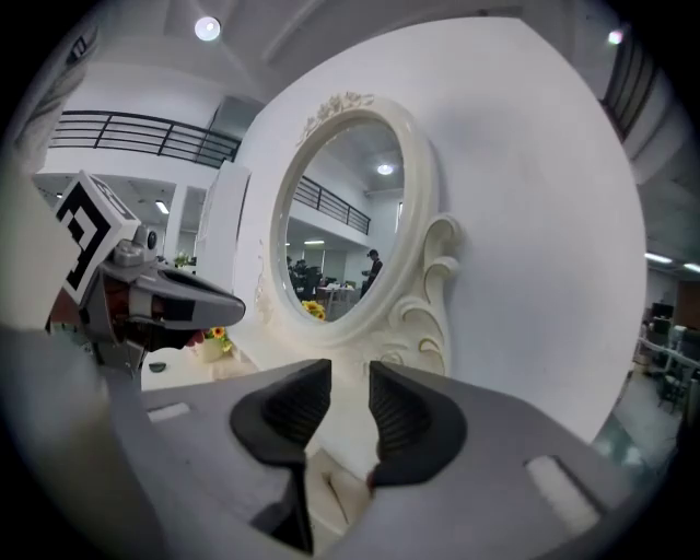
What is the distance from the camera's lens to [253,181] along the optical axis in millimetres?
1052

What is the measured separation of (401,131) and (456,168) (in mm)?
128

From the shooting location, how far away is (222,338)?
422 millimetres

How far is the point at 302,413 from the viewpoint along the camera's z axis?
7.3cm

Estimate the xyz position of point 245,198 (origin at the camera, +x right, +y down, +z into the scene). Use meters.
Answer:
(-0.886, -0.688, 1.141)

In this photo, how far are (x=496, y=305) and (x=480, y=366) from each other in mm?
90

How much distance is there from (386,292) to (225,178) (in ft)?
5.177

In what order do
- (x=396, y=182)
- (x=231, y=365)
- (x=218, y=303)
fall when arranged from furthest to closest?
(x=231, y=365) → (x=396, y=182) → (x=218, y=303)

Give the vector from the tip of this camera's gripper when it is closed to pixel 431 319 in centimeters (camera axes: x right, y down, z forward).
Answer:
(12.0, 0.2, 11.4)

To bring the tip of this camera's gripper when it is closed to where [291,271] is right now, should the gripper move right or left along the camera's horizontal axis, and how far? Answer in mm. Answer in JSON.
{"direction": "left", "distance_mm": 187}

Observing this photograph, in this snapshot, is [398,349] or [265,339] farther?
[265,339]

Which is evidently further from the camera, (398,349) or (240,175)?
(240,175)

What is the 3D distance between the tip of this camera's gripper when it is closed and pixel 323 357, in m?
0.292

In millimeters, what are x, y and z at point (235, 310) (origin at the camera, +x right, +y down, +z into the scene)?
(-113, 28, 139)

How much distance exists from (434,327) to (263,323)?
1.846 ft

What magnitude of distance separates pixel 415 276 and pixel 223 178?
160.0 cm

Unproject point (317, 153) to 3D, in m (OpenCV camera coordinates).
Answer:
(-0.115, -0.423, 0.459)

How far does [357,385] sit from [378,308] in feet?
0.563

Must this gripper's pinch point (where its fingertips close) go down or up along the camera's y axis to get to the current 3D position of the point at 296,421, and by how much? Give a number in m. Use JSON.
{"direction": "down", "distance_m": 0.021}

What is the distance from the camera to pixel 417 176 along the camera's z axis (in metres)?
0.226

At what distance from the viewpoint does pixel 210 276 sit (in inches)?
41.65

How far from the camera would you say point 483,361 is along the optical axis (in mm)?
182

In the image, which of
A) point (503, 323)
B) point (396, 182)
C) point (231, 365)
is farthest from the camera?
point (231, 365)

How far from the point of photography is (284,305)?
0.456 m

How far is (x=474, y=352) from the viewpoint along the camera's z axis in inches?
7.54

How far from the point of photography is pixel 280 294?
1.572 ft

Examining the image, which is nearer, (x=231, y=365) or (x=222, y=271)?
(x=231, y=365)
